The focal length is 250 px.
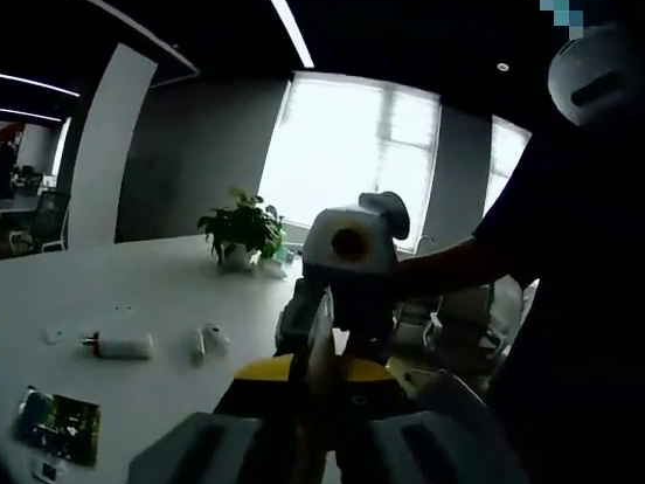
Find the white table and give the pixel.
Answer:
(6, 315)

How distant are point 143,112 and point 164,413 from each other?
4.309 m

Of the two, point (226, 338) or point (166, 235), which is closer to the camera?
point (226, 338)

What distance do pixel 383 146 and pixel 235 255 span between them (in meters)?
1.996

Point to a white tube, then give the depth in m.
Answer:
[122,345], 0.314 m

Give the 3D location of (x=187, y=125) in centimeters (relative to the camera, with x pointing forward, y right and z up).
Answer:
(265.9, -177.7, 155.7)

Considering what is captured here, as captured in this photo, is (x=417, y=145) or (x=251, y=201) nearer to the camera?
(x=251, y=201)

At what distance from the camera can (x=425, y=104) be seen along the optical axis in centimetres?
223.4

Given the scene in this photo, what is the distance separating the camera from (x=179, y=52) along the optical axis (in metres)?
1.905

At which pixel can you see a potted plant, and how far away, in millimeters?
(244, 230), 1034 millimeters

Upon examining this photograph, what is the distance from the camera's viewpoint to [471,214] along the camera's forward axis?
220.9 cm

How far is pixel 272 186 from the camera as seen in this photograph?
8.592ft

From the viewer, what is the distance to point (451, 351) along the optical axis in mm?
1416

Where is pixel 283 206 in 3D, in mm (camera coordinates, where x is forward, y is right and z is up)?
(2619, -421, 385)

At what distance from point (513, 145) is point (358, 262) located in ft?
10.124

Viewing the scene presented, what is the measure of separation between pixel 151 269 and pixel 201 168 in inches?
90.23

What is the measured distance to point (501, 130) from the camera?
2.051m

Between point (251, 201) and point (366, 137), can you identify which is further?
point (366, 137)

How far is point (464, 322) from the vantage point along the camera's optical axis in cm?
148.7

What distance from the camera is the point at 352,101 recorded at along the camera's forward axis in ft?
7.828
